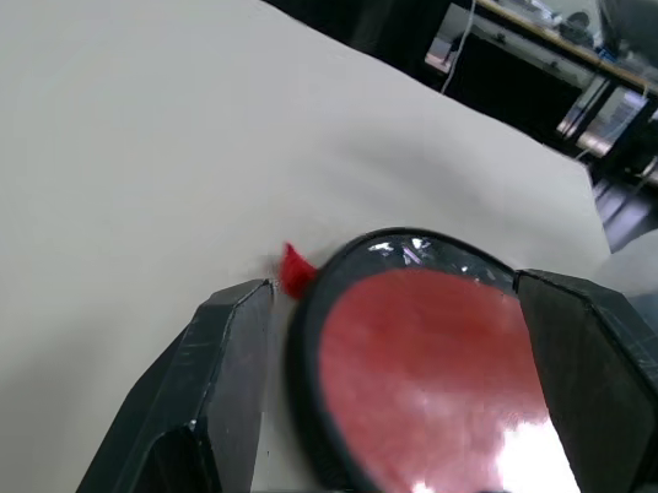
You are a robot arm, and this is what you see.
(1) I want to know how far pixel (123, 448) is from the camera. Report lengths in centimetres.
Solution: It's 6.0 centimetres away.
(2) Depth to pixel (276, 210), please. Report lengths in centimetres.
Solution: The depth is 27.2 centimetres.
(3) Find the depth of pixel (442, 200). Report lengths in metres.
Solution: Around 0.362 metres.
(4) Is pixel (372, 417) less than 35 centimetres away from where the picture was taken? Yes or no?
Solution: Yes
